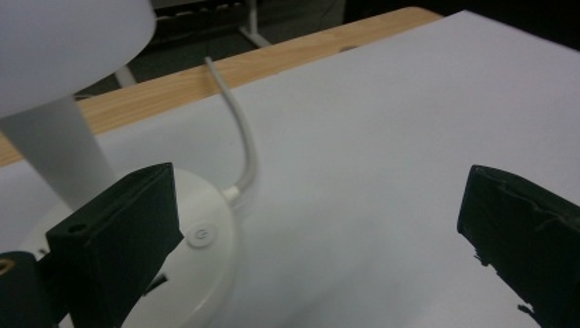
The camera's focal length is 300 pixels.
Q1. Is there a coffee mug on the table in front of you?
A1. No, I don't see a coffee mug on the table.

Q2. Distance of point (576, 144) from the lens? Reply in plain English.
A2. The distance from the camera to point (576, 144) is 0.285 m.

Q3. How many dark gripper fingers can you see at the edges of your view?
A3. I can see two dark gripper fingers.

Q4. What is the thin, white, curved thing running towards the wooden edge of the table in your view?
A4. A power cable

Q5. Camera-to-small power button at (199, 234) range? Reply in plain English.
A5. The camera sees the small power button at (199, 234) at a depth of 0.169 m.

